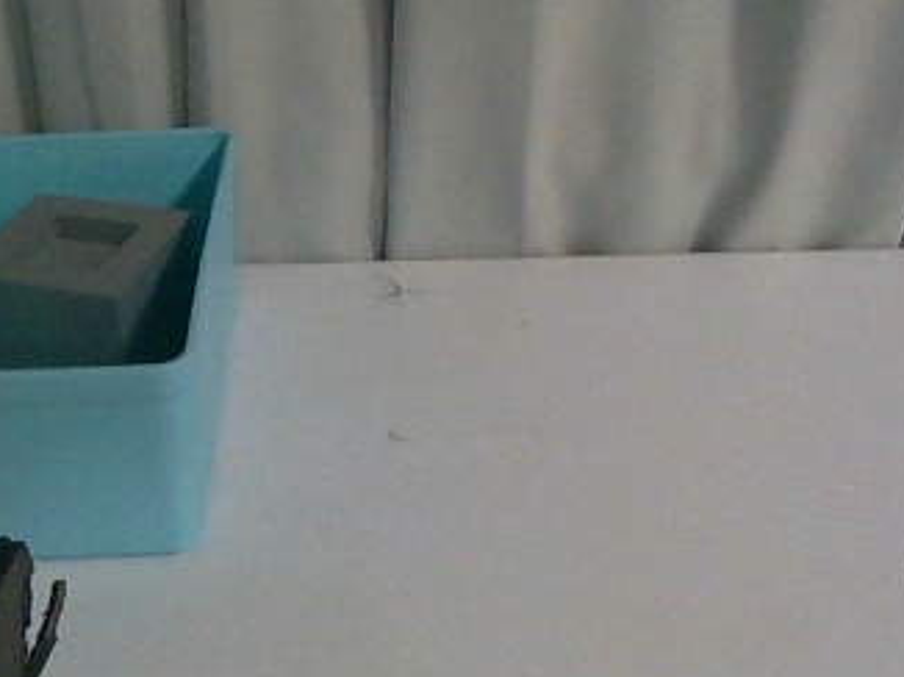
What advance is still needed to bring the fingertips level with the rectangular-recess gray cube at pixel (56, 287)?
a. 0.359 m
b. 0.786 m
a
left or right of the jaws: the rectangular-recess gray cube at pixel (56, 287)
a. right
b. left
b
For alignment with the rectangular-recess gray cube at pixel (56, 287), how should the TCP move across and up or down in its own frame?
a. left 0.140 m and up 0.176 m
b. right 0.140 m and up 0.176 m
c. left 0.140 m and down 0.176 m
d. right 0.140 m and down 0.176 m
c
